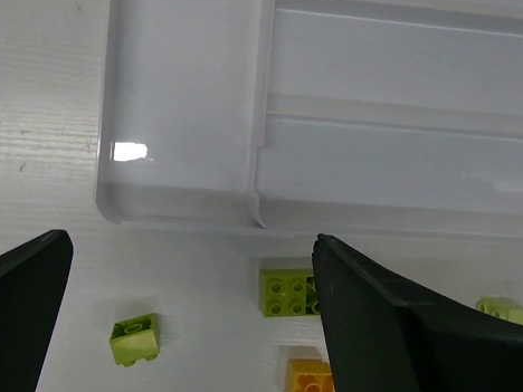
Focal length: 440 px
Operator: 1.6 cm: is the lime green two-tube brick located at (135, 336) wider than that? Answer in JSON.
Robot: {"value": true}
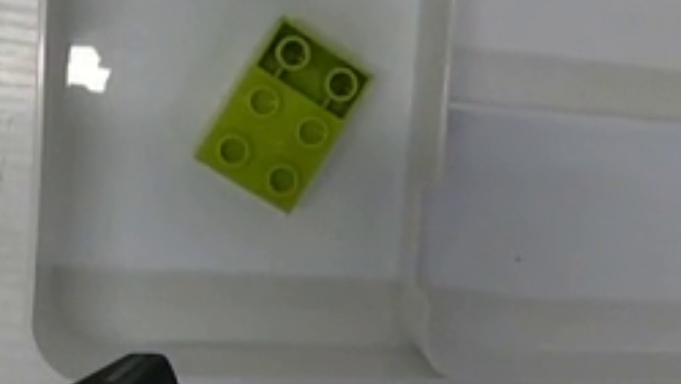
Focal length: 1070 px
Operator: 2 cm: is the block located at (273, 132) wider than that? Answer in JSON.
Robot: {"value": true}
